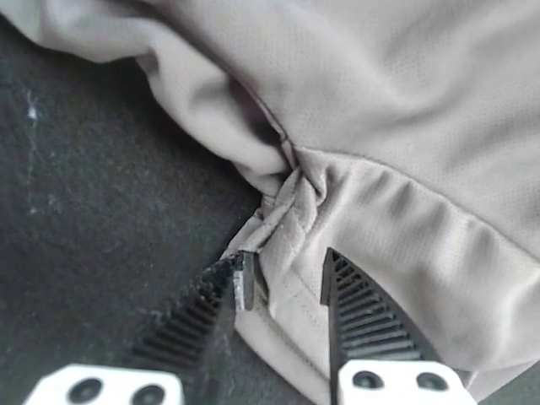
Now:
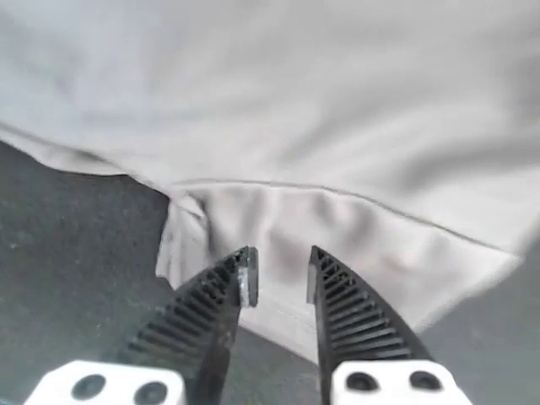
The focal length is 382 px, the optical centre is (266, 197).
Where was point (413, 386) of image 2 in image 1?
on the gripper
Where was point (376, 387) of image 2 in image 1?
on the gripper
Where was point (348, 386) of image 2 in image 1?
on the gripper
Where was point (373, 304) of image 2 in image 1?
on the gripper
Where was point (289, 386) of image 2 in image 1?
out of view
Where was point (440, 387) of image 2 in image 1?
on the gripper
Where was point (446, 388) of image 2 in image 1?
on the gripper
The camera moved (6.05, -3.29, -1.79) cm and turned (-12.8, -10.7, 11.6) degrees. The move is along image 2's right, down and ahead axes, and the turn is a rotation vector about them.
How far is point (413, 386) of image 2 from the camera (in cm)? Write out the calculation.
Match in image 1: it moves with the camera, so can't triangulate
Depth by eye: about 7.7 cm
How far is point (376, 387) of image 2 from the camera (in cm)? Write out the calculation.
Match in image 1: it moves with the camera, so can't triangulate
Depth by eye: about 7.5 cm
